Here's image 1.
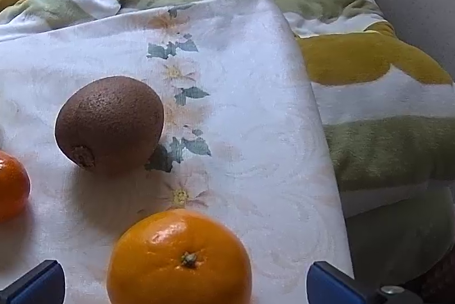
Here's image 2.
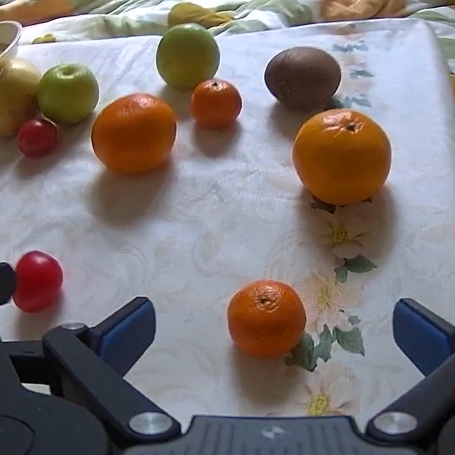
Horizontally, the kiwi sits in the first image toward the left.
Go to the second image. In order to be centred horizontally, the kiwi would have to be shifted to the left.
